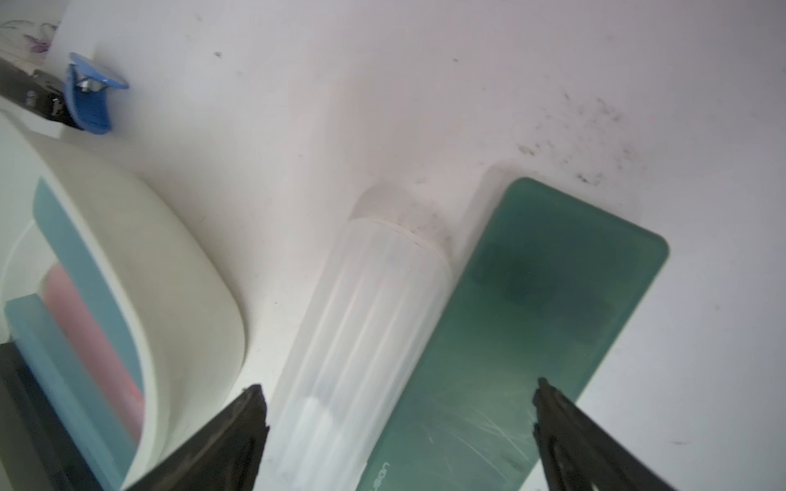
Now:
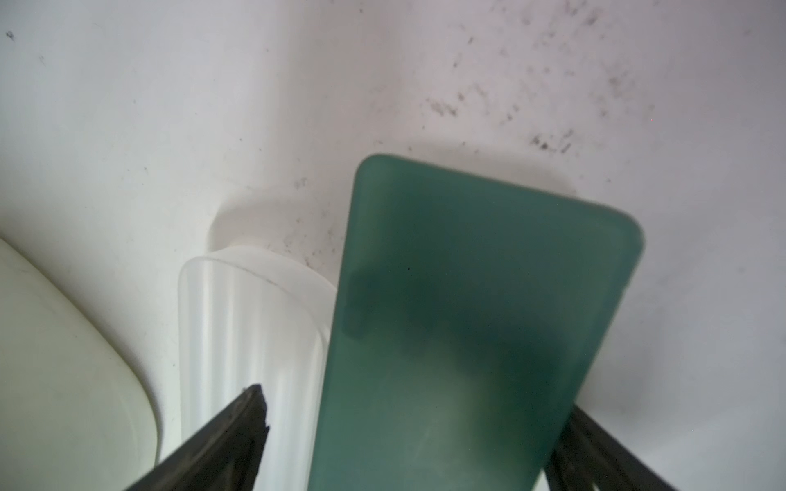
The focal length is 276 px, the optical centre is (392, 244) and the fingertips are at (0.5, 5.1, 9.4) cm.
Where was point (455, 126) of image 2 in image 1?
[532, 161]
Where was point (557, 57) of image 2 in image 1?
[596, 134]
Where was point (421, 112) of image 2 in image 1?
[512, 150]
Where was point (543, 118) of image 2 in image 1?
[585, 164]
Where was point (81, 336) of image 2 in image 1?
[207, 269]
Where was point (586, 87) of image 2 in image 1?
[610, 152]
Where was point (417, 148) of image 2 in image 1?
[506, 170]
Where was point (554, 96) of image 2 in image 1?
[592, 154]
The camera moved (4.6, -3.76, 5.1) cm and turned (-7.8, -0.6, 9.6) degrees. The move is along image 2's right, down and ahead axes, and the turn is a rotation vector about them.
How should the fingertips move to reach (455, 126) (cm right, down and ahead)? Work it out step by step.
In image 1: (532, 161)
Lens distortion: small
Corrected for the turn = (532, 161) rotated by (7.8, 0.6, -9.6) degrees = (524, 93)
Disparity in x = 524 - 455 = 69 px
Pixels from centre = 524 - 392 = 132 px
Depth = (focal length · move right - pixels from centre · move ahead) / disparity = (276 · 4.6 - 132 · 5.1) / 69 = (1269.6 - 673.2) / 69 = 596.4 / 69 = 8.6 cm
Right of the camera ≈ 2.0 cm
Down from the camera ≈ -3.5 cm
From the fingertips = (right, down, depth) - fingertips = (2.0, -3.5, 8.6) - (0.5, 5.1, 9.4) = (1.5, -8.6, -0.8) cm
Between the fingers? no
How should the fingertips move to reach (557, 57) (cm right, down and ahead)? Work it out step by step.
In image 1: (596, 134)
Lens distortion: small
Corrected for the turn = (596, 134) rotated by (7.8, 0.6, -9.6) degrees = (590, 50)
Disparity in x = 590 - 557 = 33 px
Pixels from centre = 590 - 392 = 198 px
Depth = (focal length · move right - pixels from centre · move ahead) / disparity = (276 · 4.6 - 198 · 5.1) / 33 = (1269.6 - 1009.8) / 33 = 259.8 / 33 = 7.9 cm
Right of the camera ≈ 4.7 cm
Down from the camera ≈ -5.0 cm
From the fingertips = (right, down, depth) - fingertips = (4.7, -5.0, 7.9) - (0.5, 5.1, 9.4) = (4.2, -10.1, -1.5) cm
Between the fingers? no
